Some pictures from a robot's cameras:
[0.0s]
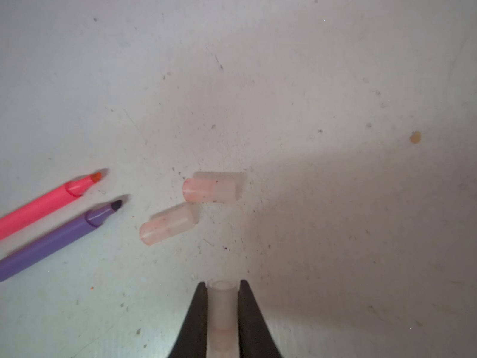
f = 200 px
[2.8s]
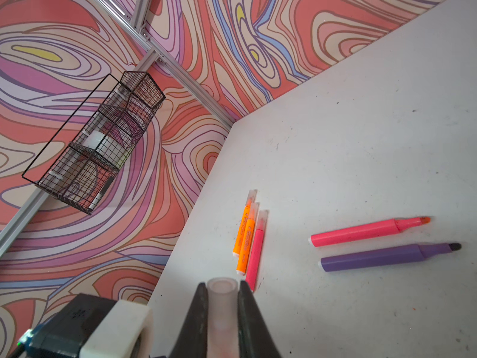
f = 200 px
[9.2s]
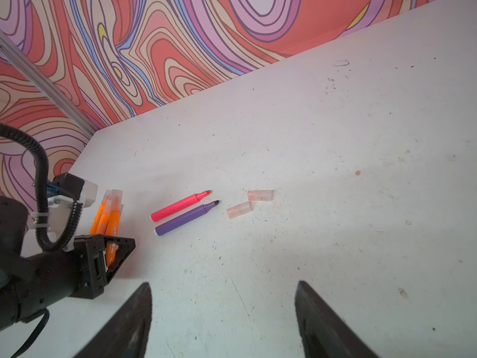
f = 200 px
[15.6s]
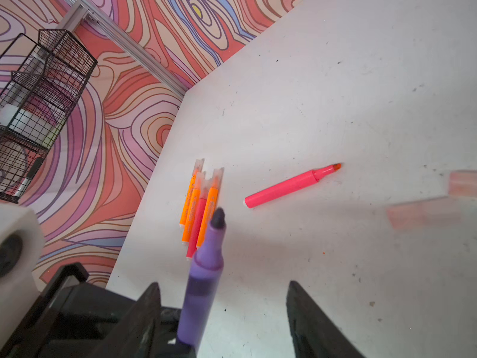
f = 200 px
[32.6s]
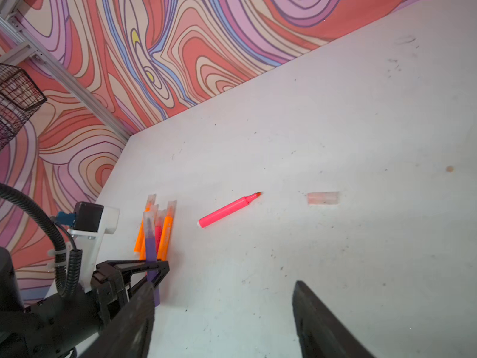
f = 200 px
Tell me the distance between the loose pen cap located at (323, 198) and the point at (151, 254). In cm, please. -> 25.6 centimetres
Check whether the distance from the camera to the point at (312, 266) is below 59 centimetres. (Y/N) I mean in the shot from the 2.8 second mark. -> Y
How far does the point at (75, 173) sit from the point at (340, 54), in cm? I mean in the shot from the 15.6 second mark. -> 67.6 centimetres
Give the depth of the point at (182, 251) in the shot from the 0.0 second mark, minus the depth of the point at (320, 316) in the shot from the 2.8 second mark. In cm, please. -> -10.0 centimetres
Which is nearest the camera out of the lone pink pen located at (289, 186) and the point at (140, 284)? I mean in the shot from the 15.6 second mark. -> the lone pink pen located at (289, 186)
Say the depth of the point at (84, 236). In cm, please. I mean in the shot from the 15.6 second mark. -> 54.2 centimetres
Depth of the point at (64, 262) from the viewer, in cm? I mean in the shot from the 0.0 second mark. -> 14.6 centimetres
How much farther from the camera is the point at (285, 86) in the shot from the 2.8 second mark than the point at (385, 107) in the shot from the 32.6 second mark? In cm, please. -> 30.7 centimetres
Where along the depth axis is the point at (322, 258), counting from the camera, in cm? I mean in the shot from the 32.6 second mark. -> 25.3 centimetres
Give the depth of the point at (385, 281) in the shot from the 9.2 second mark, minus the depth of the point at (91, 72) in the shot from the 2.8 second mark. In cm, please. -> -35.7 centimetres
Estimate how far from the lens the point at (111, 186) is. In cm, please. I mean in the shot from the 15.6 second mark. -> 60.1 centimetres
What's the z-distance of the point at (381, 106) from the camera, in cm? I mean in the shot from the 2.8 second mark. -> 33.8 centimetres
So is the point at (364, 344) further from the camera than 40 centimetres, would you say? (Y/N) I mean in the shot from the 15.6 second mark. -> N
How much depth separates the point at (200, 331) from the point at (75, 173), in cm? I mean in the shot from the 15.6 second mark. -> 42.6 centimetres
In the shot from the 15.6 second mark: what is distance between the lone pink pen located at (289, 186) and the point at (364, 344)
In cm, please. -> 13.7 centimetres
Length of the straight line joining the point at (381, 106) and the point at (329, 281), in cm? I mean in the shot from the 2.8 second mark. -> 26.6 centimetres
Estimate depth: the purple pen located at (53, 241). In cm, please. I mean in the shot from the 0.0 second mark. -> 13.8 centimetres
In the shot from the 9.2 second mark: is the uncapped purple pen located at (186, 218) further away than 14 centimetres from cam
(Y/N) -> Y
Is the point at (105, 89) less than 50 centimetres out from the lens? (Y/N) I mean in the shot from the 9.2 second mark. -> N
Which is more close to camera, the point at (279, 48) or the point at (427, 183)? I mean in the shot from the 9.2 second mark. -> the point at (427, 183)
